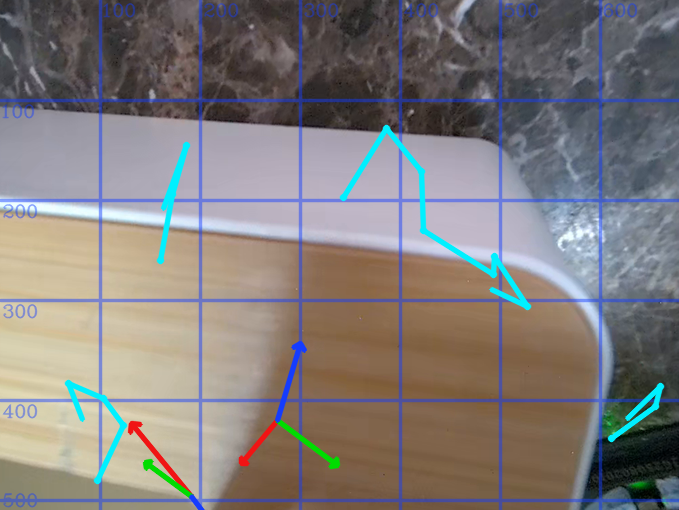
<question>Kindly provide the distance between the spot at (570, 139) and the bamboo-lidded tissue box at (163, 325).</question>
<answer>0.136 metres</answer>
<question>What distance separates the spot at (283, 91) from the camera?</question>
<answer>0.163 metres</answer>
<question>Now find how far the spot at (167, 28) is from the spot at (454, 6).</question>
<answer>0.099 metres</answer>
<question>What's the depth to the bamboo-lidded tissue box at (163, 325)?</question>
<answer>0.073 metres</answer>
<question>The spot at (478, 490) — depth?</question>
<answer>0.066 metres</answer>
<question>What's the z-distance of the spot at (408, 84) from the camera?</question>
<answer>0.152 metres</answer>
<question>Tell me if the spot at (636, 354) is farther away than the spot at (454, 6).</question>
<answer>Yes</answer>
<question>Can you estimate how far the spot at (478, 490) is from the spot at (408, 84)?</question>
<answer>0.122 metres</answer>
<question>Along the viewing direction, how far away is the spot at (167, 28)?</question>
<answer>0.164 metres</answer>
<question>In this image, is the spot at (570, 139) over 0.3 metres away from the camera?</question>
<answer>No</answer>
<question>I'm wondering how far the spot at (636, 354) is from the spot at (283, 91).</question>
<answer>0.161 metres</answer>
